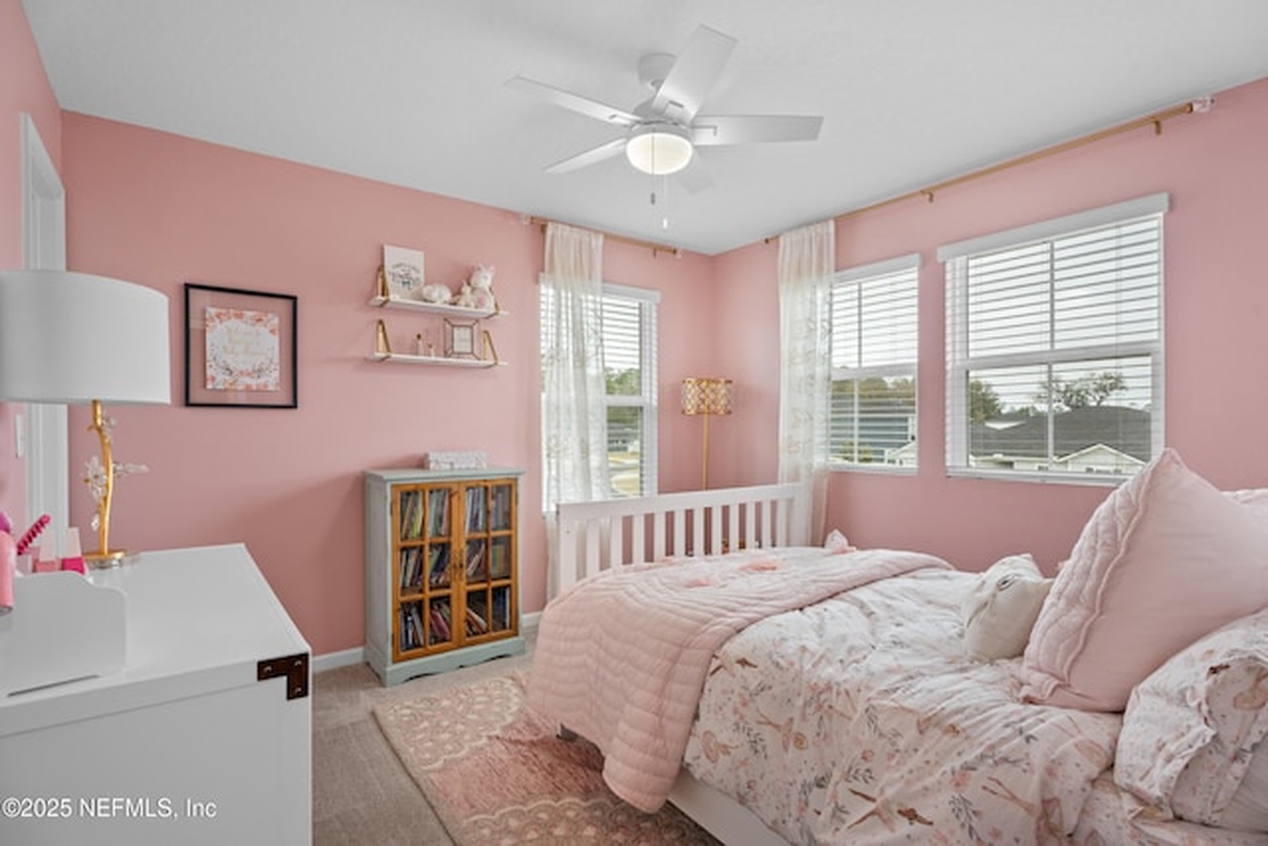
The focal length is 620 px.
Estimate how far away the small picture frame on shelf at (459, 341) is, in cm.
344.9
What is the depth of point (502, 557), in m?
3.328
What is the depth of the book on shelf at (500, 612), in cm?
333.4
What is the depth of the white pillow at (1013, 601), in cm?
157.2
